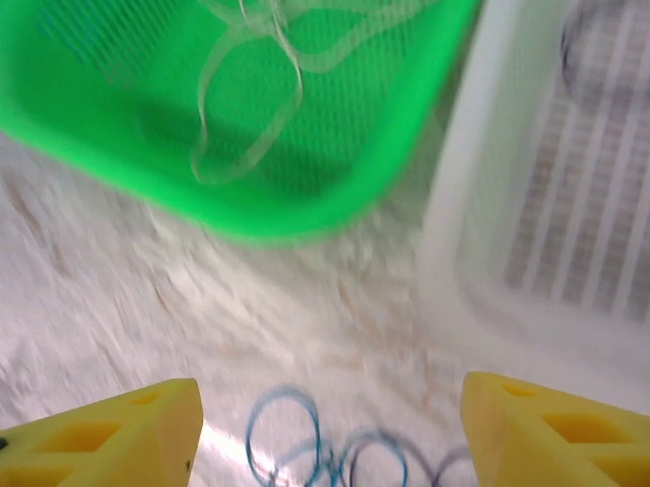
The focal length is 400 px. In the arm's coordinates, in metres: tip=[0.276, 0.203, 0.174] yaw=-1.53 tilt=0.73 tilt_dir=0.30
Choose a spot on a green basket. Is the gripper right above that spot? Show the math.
Green basket: at (100, 73)
Where the gripper would land: (386, 365)
Error right in the image ~ -0.190 m
Error up in the image ~ 0.205 m
Image right, in the arm's axes = (cos(yaw), sin(yaw)) = (cos(-1.53), sin(-1.53)) = (0.041, -0.999)
Image up, in the arm's axes = (-sin(yaw), cos(yaw)) = (0.999, 0.041)
Move = error right * image right + error up * image up = -0.190 * (0.041, -0.999) + 0.205 * (0.999, 0.041) = (0.197, 0.198) m
New position = tip + move = (0.276, 0.203) + (0.197, 0.198) = (0.473, 0.401) m
Length of the move = sqrt(0.197**2 + 0.198**2) = 0.279 m
Lined up (within 0.02 m)? 0.279 >= 0.02, so no
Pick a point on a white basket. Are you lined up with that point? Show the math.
White basket: at (502, 274)
Where the gripper would land: (386, 365)
Error right in the image ~ 0.071 m
Error up in the image ~ 0.051 m
Image right, in the arm's axes = (cos(yaw), sin(yaw)) = (cos(-1.53), sin(-1.53)) = (0.041, -0.999)
Image up, in the arm's axes = (-sin(yaw), cos(yaw)) = (0.999, 0.041)
Move = error right * image right + error up * image up = 0.071 * (0.041, -0.999) + 0.051 * (0.999, 0.041) = (0.054, -0.069) m
New position = tip + move = (0.276, 0.203) + (0.054, -0.069) = (0.330, 0.134) m
Length of the move = sqrt(0.054**2 + (-0.069)**2) = 0.088 m
Lined up (within 0.02 m)? 0.088 >= 0.02, so no
